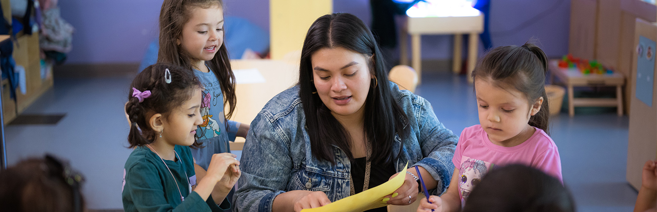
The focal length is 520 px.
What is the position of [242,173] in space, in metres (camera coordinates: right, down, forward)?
(-0.23, 0.18, 1.38)

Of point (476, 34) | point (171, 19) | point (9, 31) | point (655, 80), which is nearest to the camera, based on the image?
point (171, 19)

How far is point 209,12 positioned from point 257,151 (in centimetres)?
60

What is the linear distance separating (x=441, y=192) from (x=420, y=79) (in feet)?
13.5

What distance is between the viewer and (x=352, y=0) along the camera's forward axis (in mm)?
5730

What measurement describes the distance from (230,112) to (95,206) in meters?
1.17

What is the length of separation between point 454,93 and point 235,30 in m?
2.34

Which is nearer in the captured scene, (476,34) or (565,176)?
(565,176)

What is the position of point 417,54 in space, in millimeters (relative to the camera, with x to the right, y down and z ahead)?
(909, -526, 5262)

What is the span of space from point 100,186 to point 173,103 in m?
2.09

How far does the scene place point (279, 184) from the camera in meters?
1.39

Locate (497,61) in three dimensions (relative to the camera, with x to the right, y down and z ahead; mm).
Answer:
(382, -99, 1168)

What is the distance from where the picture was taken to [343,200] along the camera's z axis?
3.45 ft

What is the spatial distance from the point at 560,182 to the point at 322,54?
721 mm

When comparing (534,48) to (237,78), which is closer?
(534,48)

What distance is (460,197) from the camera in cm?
130

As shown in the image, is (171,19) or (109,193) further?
(109,193)

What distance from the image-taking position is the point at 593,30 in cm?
492

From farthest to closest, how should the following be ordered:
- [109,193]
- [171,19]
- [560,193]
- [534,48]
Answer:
[109,193]
[171,19]
[534,48]
[560,193]

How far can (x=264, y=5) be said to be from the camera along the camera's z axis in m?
5.71

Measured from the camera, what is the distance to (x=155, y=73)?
117 cm

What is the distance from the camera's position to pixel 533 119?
1.32 meters

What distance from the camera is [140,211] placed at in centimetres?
109
